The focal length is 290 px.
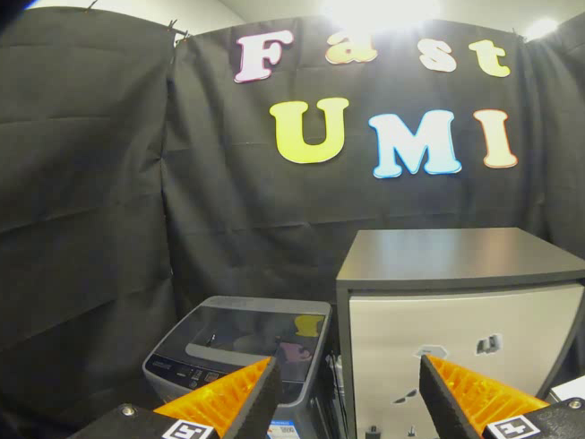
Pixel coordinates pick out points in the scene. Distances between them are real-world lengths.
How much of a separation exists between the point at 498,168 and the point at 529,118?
13.75 inches

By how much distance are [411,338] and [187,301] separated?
1055mm

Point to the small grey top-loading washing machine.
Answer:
(248, 354)

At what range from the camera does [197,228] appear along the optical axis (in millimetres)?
1146

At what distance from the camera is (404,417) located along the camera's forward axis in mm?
291

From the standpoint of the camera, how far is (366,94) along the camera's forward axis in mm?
1111

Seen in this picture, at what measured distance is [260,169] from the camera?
3.883ft

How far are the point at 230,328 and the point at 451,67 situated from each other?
1407mm

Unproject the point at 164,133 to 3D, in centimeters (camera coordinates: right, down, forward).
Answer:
(-56.0, -41.5, 112.1)

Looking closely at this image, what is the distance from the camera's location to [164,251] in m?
1.093

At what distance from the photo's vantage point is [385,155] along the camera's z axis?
110.7 centimetres

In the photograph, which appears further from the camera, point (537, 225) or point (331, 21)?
point (331, 21)

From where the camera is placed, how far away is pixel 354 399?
0.305 metres

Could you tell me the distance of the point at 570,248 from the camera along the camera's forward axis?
720 millimetres

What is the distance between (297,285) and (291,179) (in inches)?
19.19

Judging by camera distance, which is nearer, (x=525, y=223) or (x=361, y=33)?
(x=525, y=223)

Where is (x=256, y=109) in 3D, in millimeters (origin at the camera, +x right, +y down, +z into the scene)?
(-170, -528, 1162)

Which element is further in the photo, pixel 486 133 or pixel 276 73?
pixel 276 73
